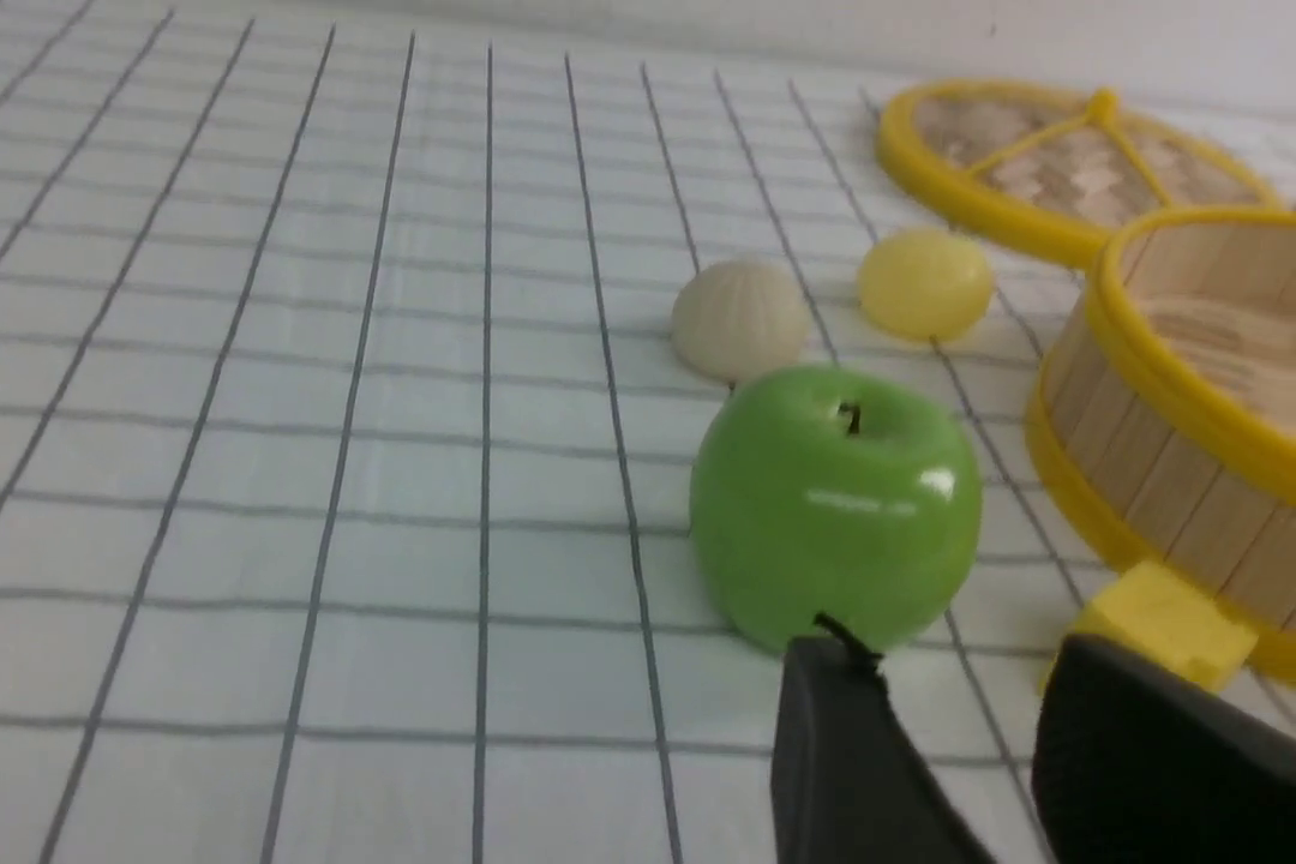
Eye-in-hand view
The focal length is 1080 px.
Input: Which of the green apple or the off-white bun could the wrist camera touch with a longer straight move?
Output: The off-white bun
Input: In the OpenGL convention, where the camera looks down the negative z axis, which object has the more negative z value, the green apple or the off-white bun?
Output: The off-white bun
